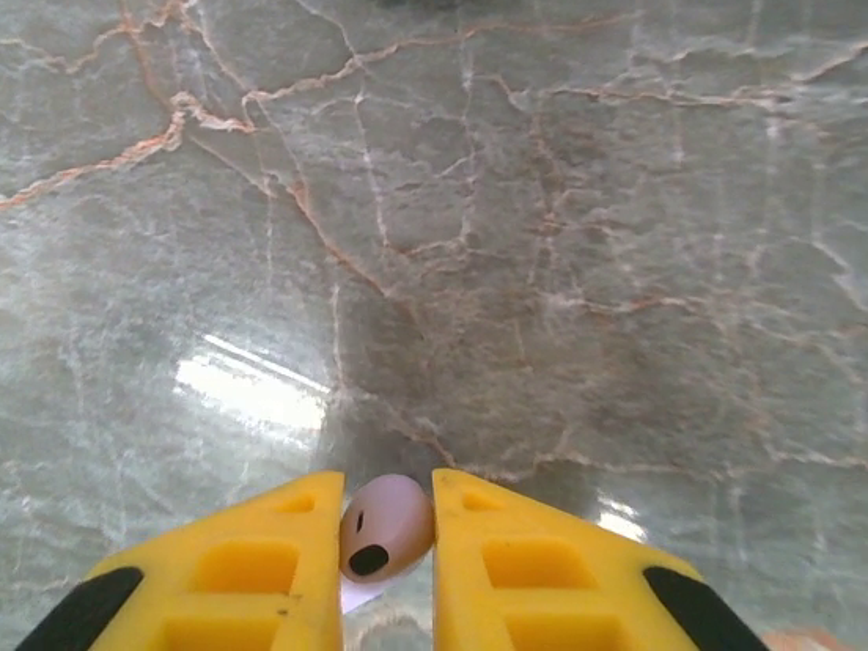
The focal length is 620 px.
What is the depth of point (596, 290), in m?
0.092
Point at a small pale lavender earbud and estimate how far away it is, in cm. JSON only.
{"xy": [387, 527], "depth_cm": 8.5}
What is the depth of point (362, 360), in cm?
10.1
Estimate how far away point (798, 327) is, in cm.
8.7
